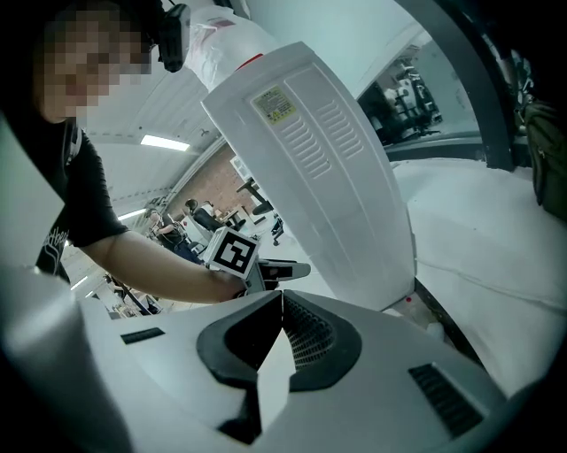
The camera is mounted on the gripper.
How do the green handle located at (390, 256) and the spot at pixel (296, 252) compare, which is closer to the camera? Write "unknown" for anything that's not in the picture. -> unknown
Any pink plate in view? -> Nope
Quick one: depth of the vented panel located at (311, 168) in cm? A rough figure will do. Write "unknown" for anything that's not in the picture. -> The camera is 25 centimeters from the vented panel located at (311, 168).
